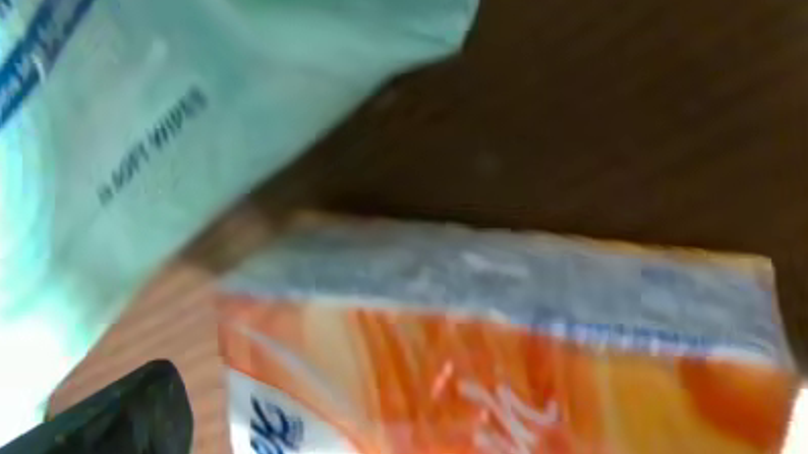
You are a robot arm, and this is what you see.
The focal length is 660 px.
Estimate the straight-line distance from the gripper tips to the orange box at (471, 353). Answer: 2.2 centimetres.
